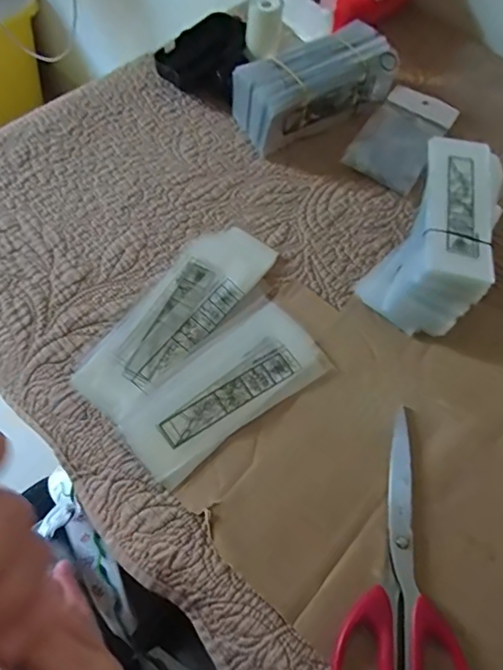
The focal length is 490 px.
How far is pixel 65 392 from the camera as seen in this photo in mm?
348

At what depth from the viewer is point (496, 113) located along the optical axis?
539 millimetres

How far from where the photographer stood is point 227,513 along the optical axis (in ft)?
1.051

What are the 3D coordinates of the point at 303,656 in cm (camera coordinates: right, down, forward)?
(3.1, 19.4, 29.0)

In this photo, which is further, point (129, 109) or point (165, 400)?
point (129, 109)

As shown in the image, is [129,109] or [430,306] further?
[129,109]

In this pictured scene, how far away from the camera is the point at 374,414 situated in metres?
0.365

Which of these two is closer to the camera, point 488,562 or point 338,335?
point 488,562

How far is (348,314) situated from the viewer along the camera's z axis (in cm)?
40.6

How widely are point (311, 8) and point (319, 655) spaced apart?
1.956 ft

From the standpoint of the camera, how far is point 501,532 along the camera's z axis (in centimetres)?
33.6

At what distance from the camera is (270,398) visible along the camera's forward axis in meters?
0.358

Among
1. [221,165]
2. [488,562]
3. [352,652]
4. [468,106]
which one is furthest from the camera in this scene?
[468,106]

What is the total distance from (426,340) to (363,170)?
0.590ft

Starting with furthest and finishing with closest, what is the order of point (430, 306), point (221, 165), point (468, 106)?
point (468, 106), point (221, 165), point (430, 306)

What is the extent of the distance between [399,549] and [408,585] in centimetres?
2.1

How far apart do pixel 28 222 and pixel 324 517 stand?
338 millimetres

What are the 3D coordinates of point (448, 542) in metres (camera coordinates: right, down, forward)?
(0.130, 0.139, 0.331)

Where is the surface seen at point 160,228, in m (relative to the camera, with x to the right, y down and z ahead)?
(-0.081, -0.093, 0.429)

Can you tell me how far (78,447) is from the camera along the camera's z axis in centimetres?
34.0

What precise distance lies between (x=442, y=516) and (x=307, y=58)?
410mm

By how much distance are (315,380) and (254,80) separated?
27.7cm

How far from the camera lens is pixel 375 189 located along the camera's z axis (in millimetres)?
474
